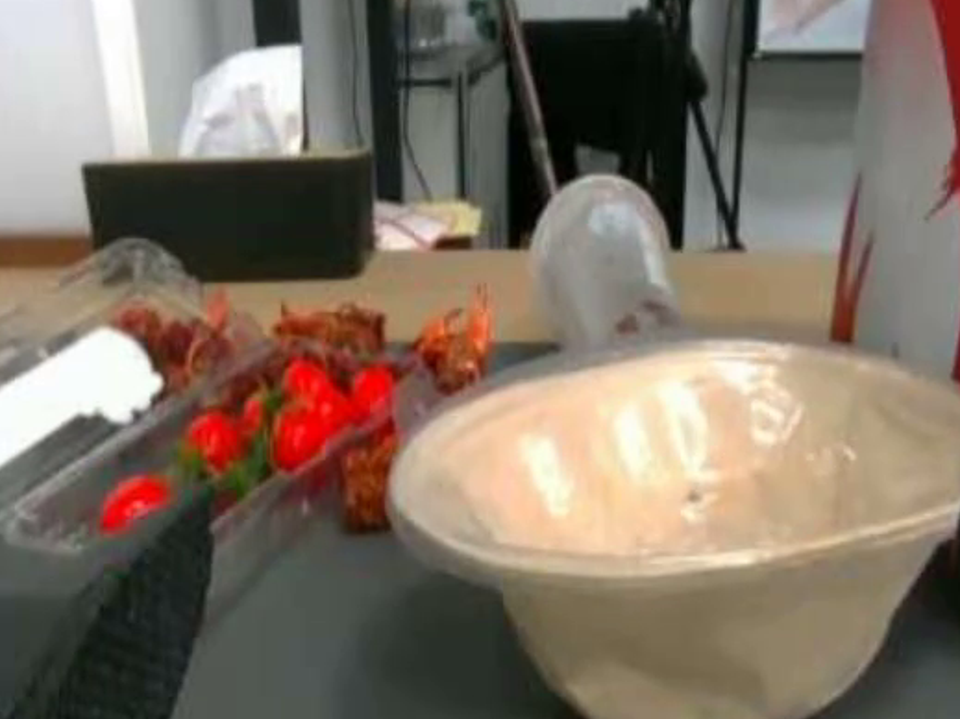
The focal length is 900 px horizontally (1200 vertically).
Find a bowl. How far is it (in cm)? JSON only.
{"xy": [703, 524], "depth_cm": 34.3}
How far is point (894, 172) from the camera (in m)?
0.40
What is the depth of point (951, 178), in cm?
34.7
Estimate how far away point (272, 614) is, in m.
0.35
